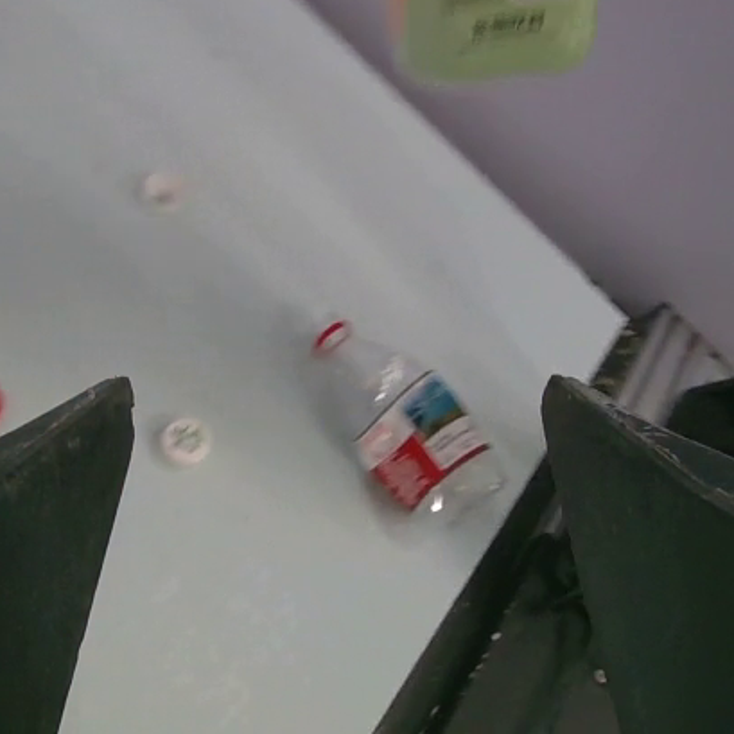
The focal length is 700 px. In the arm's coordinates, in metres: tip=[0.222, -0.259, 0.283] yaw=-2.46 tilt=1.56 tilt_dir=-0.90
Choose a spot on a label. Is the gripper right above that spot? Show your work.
Label: pixel (424, 436)
Going straight down, the gripper lands at: (92, 663)
Gap right in the image ≈ 0.174 m
Gap up in the image ≈ 0.142 m
Image right, in the arm's axes = (cos(yaw), sin(yaw)) = (cos(-2.46), sin(-2.46)) = (-0.777, -0.630)
Image up, in the arm's axes = (-sin(yaw), cos(yaw)) = (0.630, -0.777)
Move = gap right * image right + gap up * image up = 0.174 * (-0.777, -0.630) + 0.142 * (0.630, -0.777) = (-0.046, -0.220) m
Target = tip + move = (0.222, -0.259) + (-0.046, -0.220) = (0.176, -0.479) m
Distance to move = sqrt((-0.046)^2 + (-0.220)^2) = 0.225 m
Lined up (within 0.02 m)? 0.225 >= 0.02, so no
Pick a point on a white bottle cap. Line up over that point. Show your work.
White bottle cap: pixel (185, 438)
Going straight down, the gripper lands at: (92, 663)
Gap right in the image ≈ 0.029 m
Gap up in the image ≈ 0.129 m
Image right, in the arm's axes = (cos(yaw), sin(yaw)) = (cos(-2.46), sin(-2.46)) = (-0.777, -0.630)
Image up, in the arm's axes = (-sin(yaw), cos(yaw)) = (0.630, -0.777)
Move = gap right * image right + gap up * image up = 0.029 * (-0.777, -0.630) + 0.129 * (0.630, -0.777) = (0.059, -0.119) m
Target = tip + move = (0.222, -0.259) + (0.059, -0.119) = (0.281, -0.378) m
Distance to move = sqrt(0.059^2 + (-0.119)^2) = 0.133 m
Lined up already (within 0.02 m)? 0.133 >= 0.02, so no
